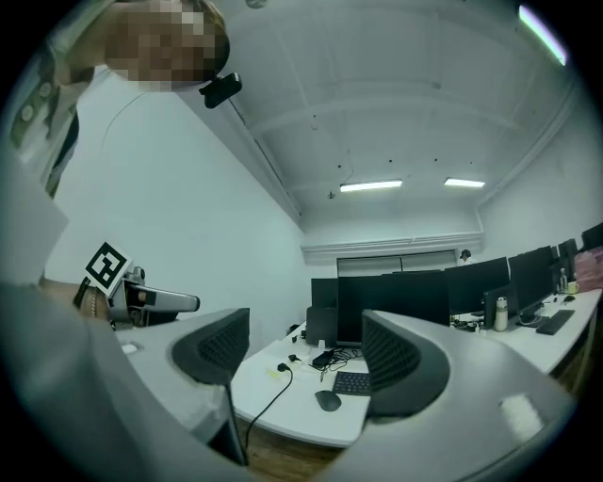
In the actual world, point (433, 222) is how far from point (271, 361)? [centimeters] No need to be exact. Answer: Best guess: 457 cm.
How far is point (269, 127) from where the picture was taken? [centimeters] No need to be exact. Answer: Maybe 185 cm.
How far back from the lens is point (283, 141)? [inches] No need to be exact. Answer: Around 89 in.
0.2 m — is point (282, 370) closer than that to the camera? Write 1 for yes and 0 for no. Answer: 0
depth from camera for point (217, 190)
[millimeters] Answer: Close to 1204 mm.
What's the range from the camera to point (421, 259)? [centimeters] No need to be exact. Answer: The camera is 327 cm from point (421, 259).
